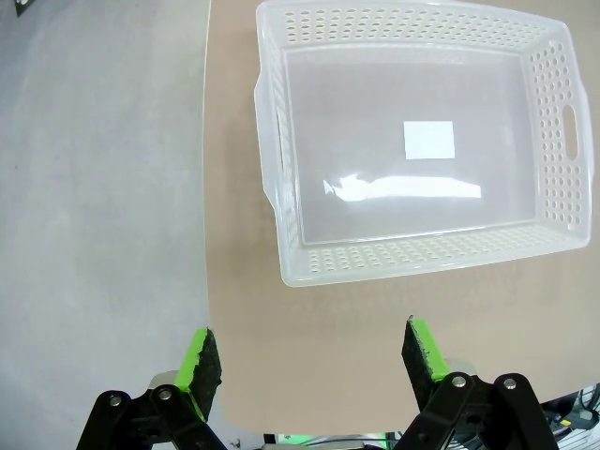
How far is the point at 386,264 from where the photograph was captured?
248mm

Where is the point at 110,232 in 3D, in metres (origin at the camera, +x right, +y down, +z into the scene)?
(-0.714, 0.014, 1.145)

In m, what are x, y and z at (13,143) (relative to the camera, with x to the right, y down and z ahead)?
(-1.282, -0.382, 1.096)

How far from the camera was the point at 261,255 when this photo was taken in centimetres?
31.5

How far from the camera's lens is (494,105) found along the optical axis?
28.7 centimetres

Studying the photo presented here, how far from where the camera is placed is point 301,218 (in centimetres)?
30.8

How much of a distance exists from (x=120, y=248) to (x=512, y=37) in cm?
129.0

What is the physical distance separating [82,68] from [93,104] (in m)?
0.181

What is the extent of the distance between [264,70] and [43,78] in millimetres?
1459

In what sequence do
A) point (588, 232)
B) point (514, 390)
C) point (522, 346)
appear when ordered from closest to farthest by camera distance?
point (514, 390)
point (588, 232)
point (522, 346)

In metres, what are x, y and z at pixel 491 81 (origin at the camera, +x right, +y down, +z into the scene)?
(0.194, -0.150, 0.283)

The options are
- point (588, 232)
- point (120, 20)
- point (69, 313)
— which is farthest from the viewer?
point (69, 313)

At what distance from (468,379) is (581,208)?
266 mm

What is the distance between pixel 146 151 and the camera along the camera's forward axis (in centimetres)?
109.9

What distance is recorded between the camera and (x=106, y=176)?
1114mm

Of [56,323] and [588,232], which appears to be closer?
[588,232]

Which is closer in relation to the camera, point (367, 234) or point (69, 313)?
point (367, 234)

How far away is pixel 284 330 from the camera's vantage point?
328 mm

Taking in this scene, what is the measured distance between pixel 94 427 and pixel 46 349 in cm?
172.2

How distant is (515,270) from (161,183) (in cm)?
109.2

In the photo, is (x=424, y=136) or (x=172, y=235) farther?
(x=172, y=235)

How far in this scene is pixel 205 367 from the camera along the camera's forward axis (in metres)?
0.121

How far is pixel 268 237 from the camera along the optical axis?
312 mm
